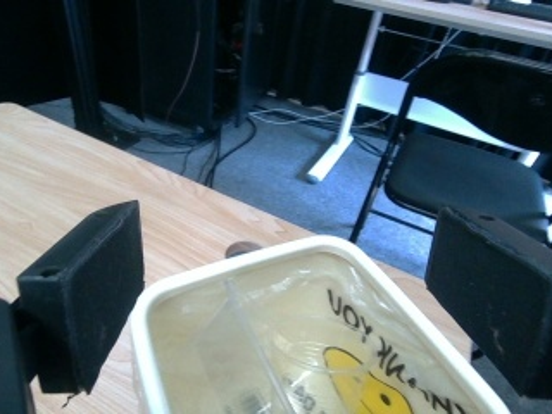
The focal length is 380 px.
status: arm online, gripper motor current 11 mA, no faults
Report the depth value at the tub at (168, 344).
222 millimeters.
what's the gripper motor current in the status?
The gripper motor current is 11 mA.
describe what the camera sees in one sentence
A gripper's two black fingers are over a white-rimmed bin with a clear plastic bag in it, by a wood-look table, with a black folding chair and another desk in the background.
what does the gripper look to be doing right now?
positioned over a bin, fingers open
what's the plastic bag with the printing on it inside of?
the white-rimmed bin
